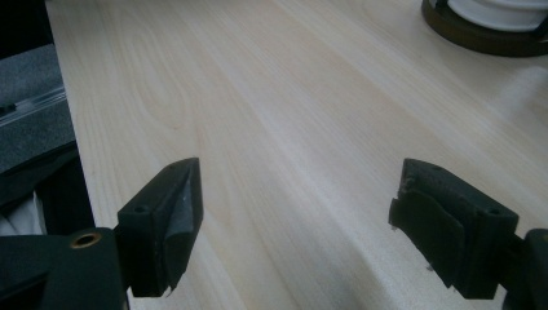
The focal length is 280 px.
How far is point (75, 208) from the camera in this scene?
0.261 metres

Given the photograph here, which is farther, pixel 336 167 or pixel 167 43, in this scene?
pixel 167 43

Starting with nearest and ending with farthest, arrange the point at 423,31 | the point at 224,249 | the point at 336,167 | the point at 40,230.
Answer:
the point at 224,249 < the point at 336,167 < the point at 423,31 < the point at 40,230

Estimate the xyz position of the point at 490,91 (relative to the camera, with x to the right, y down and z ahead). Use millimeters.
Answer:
(139, -41, 179)

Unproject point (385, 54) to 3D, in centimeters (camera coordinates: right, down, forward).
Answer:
(8.3, -7.4, 20.6)

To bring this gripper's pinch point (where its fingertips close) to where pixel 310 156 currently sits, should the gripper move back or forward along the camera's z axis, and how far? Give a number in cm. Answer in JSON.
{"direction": "forward", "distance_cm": 5.0}

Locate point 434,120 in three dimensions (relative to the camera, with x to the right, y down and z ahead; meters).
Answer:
(0.098, -0.021, 0.169)

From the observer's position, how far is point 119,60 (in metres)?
0.229

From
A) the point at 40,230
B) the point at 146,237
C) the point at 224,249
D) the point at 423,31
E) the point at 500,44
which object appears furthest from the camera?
the point at 40,230

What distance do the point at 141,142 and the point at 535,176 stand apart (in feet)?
0.731

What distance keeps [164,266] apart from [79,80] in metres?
0.213

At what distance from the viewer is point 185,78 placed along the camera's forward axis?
0.210 meters

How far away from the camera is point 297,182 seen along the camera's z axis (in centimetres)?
15.3

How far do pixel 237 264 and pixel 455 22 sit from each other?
22.0cm

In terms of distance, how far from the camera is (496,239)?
65mm

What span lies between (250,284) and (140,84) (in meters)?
0.165

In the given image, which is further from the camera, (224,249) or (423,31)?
(423,31)

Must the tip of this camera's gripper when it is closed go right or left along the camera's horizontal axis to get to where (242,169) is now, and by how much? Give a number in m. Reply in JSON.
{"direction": "left", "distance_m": 0.027}

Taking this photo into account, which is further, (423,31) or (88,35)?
(88,35)

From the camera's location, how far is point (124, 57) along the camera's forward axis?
0.755 feet

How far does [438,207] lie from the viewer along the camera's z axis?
0.076 meters

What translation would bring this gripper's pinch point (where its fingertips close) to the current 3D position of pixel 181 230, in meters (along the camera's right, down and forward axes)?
(-0.035, 0.015, -0.033)

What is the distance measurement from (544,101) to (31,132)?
1.323 metres

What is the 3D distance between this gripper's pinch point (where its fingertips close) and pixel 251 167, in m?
0.054

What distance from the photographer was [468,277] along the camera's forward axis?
0.223 feet

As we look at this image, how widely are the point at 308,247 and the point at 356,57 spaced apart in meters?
0.145

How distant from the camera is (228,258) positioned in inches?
5.25
